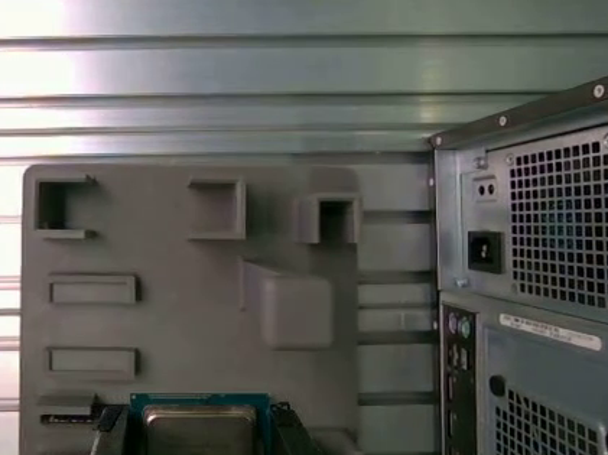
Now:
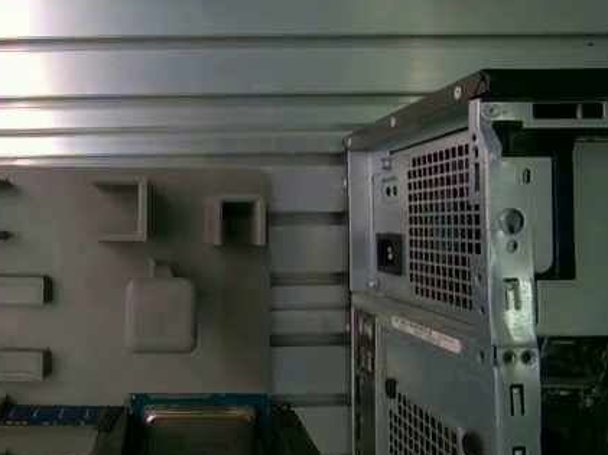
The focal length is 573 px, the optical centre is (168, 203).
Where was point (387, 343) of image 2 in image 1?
[493, 340]
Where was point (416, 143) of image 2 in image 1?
[522, 142]
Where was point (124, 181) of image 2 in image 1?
[222, 179]
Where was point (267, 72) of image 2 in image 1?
[351, 71]
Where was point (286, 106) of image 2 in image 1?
[370, 104]
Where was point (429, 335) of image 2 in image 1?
[555, 333]
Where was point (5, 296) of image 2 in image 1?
[94, 295]
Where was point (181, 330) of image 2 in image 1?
[322, 327]
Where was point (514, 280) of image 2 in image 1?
out of view
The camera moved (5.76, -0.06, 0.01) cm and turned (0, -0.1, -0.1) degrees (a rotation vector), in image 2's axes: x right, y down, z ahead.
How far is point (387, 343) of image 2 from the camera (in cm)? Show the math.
Same point in image 1: (493, 340)
Lens distortion: small
Without the rotation = (493, 340) rotated by (0, 0.1, 0.1) degrees = (494, 341)
Shift in x = 494 - 387 = 107 px
Pixels from centre = 494 - 168 = 326 px
Depth = (focal length · move right - pixels from centre · move ahead) / shift = (573 · 5.76 - 326 · 0.01) / 107 = (3300.48 - 3.26) / 107 = 3297.22 / 107 = 30.8 cm
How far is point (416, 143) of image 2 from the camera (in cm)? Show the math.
Same point in image 1: (522, 142)
Lens distortion: small
Without the rotation = (522, 142) rotated by (0, 0.1, 0.1) degrees = (523, 143)
Shift in x = 523 - 416 = 107 px
Pixels from centre = 523 - 168 = 355 px
Depth = (focal length · move right - pixels from centre · move ahead) / shift = (573 · 5.76 - 355 · 0.01) / 107 = (3300.48 - 3.55) / 107 = 3296.93 / 107 = 30.8 cm
